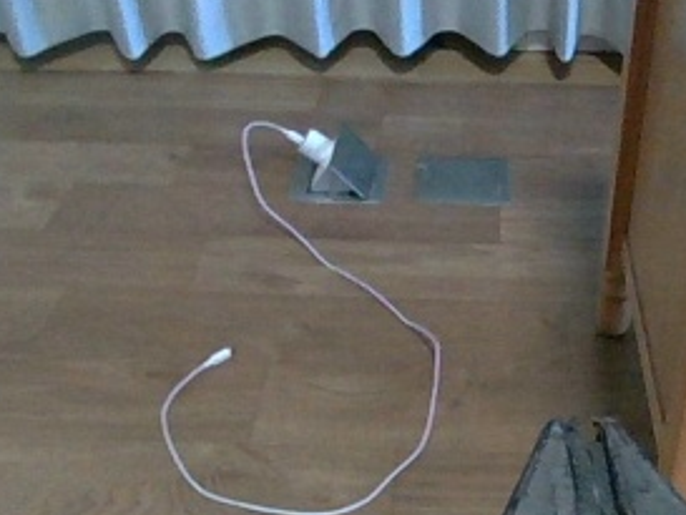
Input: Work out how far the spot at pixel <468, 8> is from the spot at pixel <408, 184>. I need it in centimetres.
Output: About 41.6 cm apart.
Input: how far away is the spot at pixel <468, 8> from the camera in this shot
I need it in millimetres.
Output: It's 1576 mm away.
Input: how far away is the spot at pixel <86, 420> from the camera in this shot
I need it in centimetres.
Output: Somewhere near 96.8 cm.
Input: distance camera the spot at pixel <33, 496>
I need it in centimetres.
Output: The spot at pixel <33, 496> sits about 89.1 cm away.
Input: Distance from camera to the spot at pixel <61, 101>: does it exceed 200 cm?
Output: no
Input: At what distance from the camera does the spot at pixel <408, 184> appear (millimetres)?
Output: The camera is 1310 mm from the spot at pixel <408, 184>.
